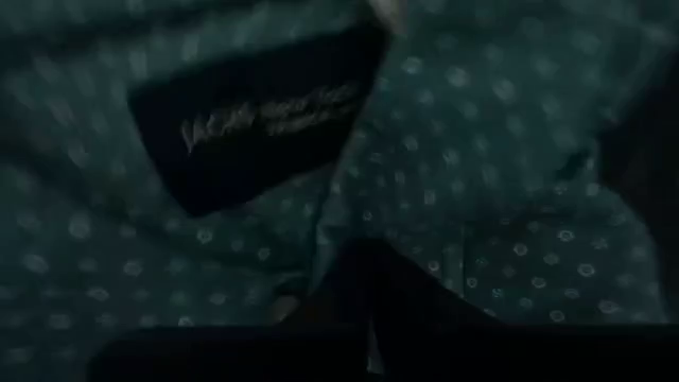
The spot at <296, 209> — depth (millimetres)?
142
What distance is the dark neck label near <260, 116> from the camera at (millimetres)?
133
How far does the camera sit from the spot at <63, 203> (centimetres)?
12.9
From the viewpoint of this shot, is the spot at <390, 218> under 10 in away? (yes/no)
yes
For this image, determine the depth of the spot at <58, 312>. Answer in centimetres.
13.0
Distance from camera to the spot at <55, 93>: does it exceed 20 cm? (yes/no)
no
